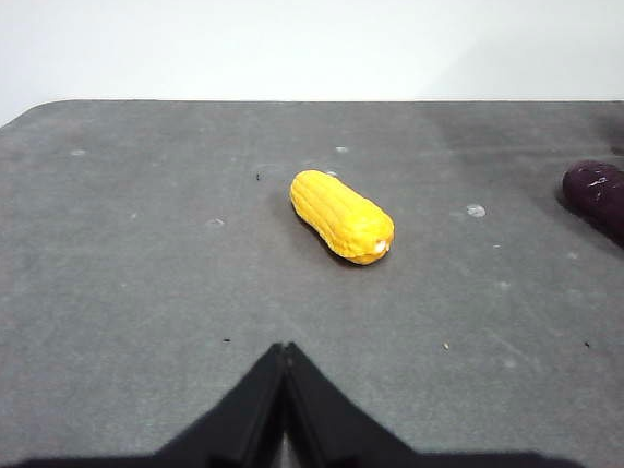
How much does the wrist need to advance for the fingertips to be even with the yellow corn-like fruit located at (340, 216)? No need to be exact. 25 centimeters
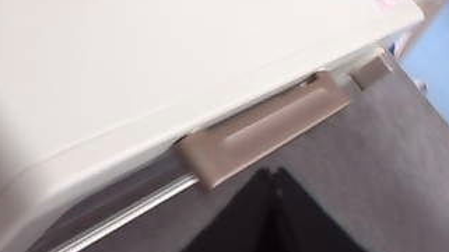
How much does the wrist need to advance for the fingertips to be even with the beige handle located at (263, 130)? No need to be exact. 19 centimeters
